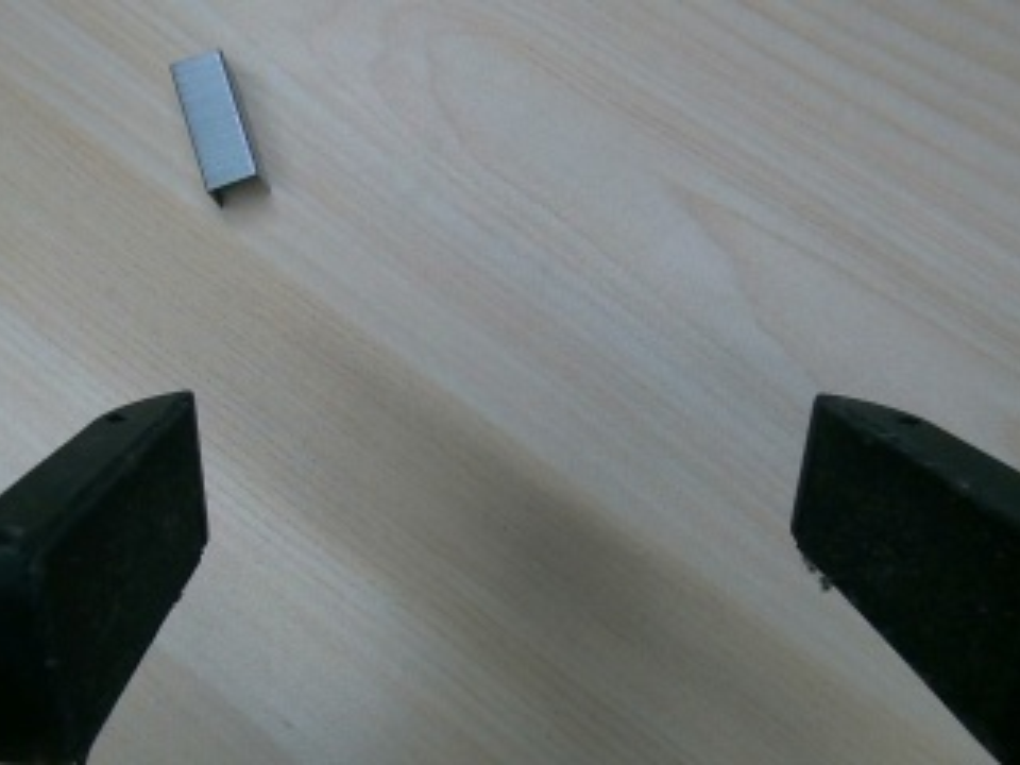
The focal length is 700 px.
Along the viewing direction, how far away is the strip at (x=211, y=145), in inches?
6.2 inches.

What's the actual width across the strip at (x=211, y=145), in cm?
1.3 centimetres.

